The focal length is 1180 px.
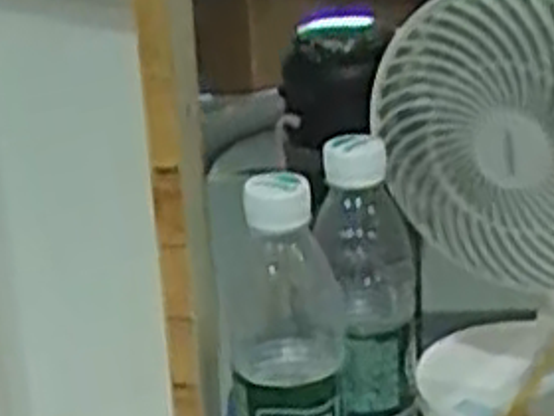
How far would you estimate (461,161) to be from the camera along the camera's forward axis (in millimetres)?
624

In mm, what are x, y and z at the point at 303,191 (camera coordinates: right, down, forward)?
(13, -8, 569)

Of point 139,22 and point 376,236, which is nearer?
point 139,22

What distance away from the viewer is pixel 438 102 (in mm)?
603

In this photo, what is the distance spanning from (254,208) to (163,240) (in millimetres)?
58

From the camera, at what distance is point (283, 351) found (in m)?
0.628

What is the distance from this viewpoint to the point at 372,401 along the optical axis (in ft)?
2.117

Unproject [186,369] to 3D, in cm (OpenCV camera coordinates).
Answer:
(-4.7, 8.5, 61.7)

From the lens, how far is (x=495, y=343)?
2.354ft

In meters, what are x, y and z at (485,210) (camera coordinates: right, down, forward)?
(0.111, 0.002, 0.627)

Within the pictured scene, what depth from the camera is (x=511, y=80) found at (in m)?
0.587

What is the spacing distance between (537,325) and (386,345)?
0.122 meters

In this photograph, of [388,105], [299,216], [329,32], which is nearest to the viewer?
[299,216]

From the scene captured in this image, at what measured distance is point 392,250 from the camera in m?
0.669

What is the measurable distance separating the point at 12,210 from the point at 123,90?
0.129 m

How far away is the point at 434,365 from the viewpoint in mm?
694

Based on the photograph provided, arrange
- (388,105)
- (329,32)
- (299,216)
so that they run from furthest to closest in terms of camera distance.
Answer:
(329,32)
(388,105)
(299,216)

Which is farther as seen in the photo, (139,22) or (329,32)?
(329,32)

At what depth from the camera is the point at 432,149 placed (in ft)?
2.038

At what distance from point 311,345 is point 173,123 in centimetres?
14.6

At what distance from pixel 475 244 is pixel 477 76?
101mm

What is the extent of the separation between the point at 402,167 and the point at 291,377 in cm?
12.8
